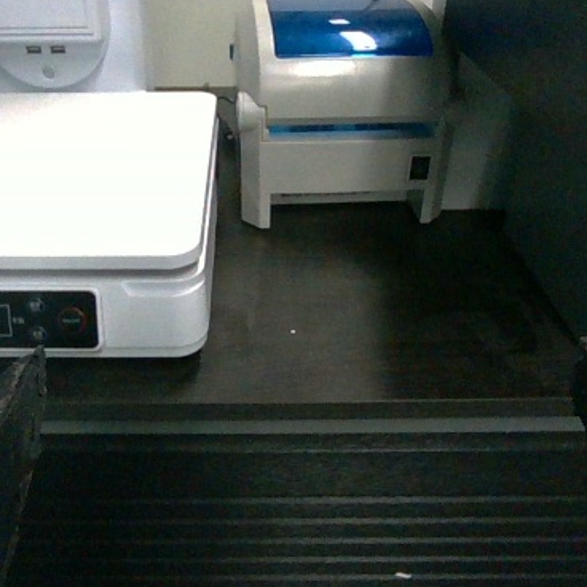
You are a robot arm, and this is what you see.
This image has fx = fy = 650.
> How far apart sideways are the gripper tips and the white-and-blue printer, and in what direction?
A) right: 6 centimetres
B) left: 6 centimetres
A
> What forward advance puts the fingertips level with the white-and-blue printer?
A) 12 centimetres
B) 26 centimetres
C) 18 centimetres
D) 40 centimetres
D
